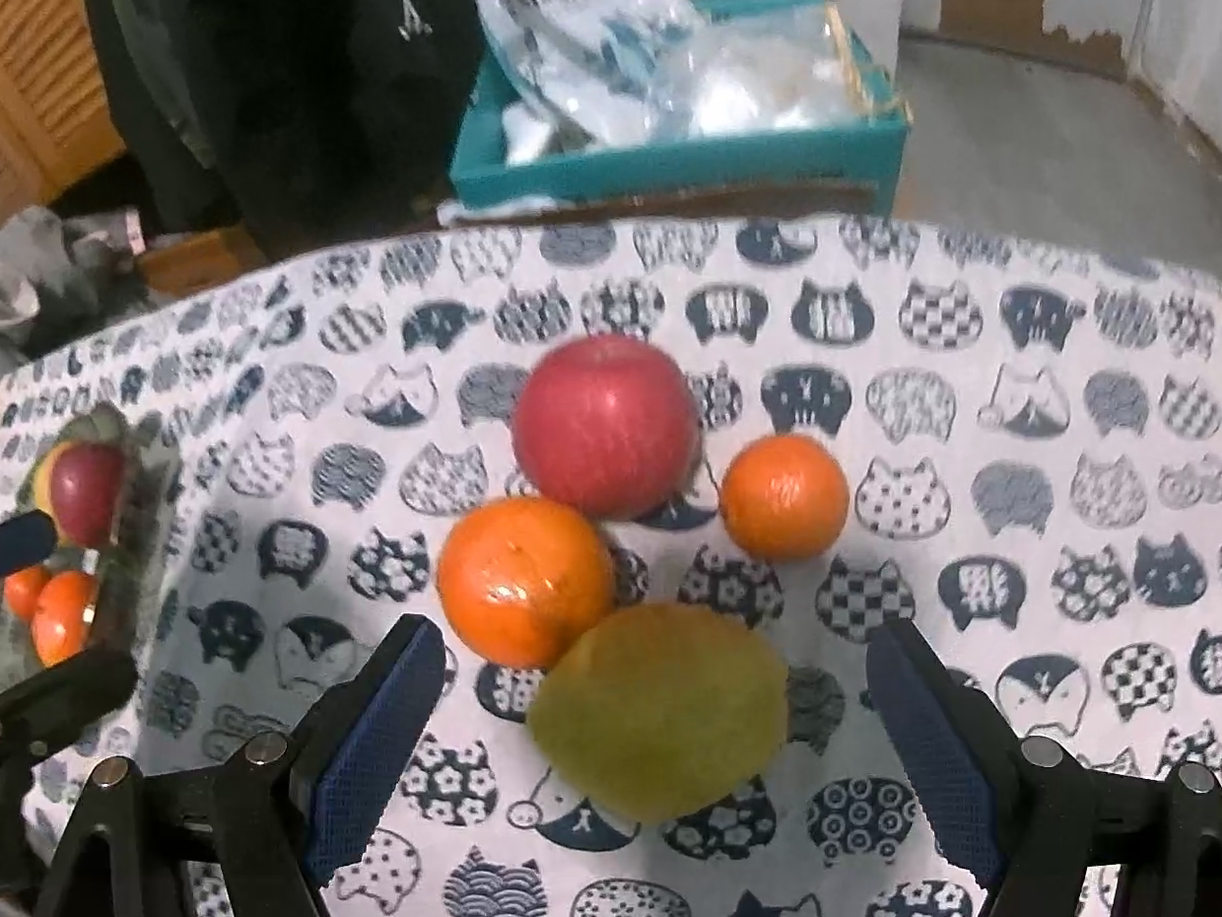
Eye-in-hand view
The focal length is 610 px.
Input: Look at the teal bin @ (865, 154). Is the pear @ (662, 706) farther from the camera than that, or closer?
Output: closer
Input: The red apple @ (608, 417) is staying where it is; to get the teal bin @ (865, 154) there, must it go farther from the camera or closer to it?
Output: closer
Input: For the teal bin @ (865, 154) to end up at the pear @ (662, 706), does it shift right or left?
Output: left
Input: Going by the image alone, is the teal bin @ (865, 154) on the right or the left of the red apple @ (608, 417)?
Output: right
